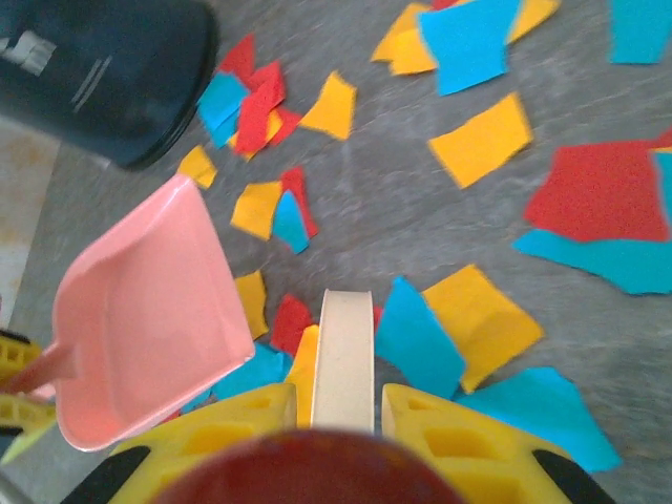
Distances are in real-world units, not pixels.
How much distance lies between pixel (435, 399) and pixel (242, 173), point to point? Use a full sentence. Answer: The actual distance between pixel (435, 399) and pixel (242, 173) is close to 0.333 meters.
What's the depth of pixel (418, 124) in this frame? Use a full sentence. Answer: Relative to the camera, pixel (418, 124) sits at a depth of 0.282 meters.
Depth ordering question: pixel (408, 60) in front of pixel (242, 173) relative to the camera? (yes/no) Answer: yes
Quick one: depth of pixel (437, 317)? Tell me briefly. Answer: The photo places pixel (437, 317) at a depth of 0.242 meters.
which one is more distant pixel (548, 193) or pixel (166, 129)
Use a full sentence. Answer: Ranking pixel (548, 193) and pixel (166, 129) by depth, the farther comes out as pixel (166, 129).
